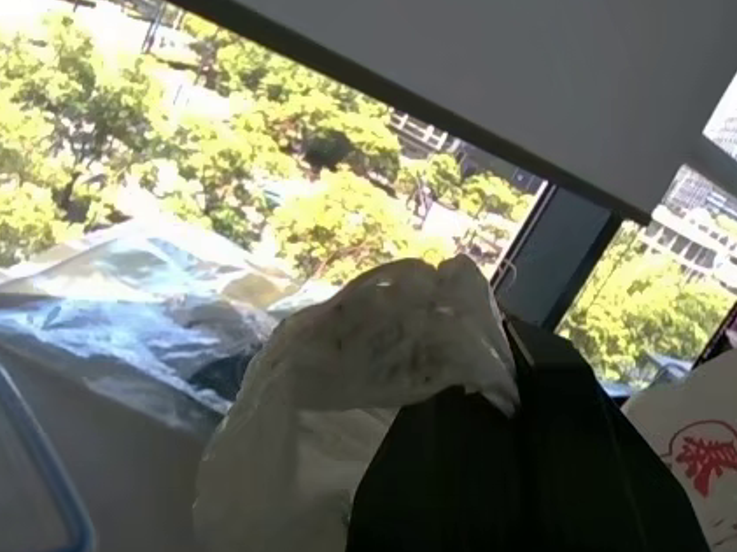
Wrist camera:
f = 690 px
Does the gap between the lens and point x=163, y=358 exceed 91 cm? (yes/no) no
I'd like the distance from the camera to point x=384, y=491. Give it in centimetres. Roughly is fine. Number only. 6
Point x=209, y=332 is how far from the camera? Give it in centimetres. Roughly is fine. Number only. 60
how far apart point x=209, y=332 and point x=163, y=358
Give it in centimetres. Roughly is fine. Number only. 5
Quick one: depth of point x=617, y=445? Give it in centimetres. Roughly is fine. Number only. 7
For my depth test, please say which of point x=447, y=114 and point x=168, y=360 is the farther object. point x=447, y=114
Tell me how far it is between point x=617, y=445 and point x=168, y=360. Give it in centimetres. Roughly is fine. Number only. 53
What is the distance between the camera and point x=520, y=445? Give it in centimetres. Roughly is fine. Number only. 7
